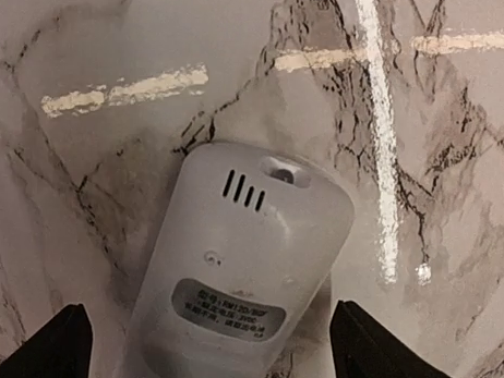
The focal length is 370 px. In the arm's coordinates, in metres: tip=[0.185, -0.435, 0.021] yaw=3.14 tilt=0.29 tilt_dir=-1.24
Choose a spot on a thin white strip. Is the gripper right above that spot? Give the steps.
Thin white strip: pixel (385, 137)
Spot straight below the gripper: (210, 326)
Gap right in the image ~ 0.047 m
Gap up in the image ~ 0.051 m
Image right, in the arm's axes = (cos(yaw), sin(yaw)) = (cos(3.14), sin(3.14)) = (-1.000, 0.002)
Image up, in the arm's axes = (-sin(yaw), cos(yaw)) = (-0.002, -1.000)
Move = gap right * image right + gap up * image up = 0.047 * (-1.000, 0.002) + 0.051 * (-0.002, -1.000) = (-0.047, -0.051) m
Goal = tip + move = (0.185, -0.435) + (-0.047, -0.051) = (0.138, -0.486) m
Distance to move = sqrt((-0.047)**2 + (-0.051)**2) = 0.069 m
Lined up (within 0.02 m)? 0.069 >= 0.02, so no
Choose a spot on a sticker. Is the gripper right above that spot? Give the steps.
Sticker: pixel (217, 312)
Spot straight below the gripper: (210, 326)
Gap right in the image ~ 0.003 m
Gap up in the image ~ 0.014 m
Image right, in the arm's axes = (cos(yaw), sin(yaw)) = (cos(3.14), sin(3.14)) = (-1.000, 0.002)
Image up, in the arm's axes = (-sin(yaw), cos(yaw)) = (-0.002, -1.000)
Move = gap right * image right + gap up * image up = 0.003 * (-1.000, 0.002) + 0.014 * (-0.002, -1.000) = (-0.003, -0.014) m
Goal = tip + move = (0.185, -0.435) + (-0.003, -0.014) = (0.182, -0.449) m
Distance to move = sqrt((-0.003)**2 + (-0.014)**2) = 0.014 m
Lined up (within 0.02 m)? 0.014 < 0.02, so yes
